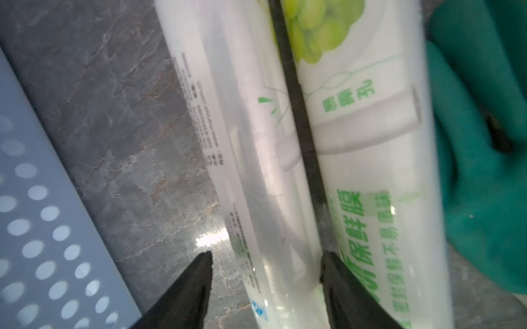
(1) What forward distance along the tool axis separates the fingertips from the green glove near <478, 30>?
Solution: 0.027 m in the pointing direction.
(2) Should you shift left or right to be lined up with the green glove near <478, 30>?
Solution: I'm going with right.
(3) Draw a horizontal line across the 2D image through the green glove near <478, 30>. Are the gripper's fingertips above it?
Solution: No.
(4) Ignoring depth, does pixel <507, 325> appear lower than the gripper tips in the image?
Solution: Yes.
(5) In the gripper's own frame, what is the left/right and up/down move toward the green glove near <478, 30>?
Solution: Move 0.086 m right and 0.099 m up.
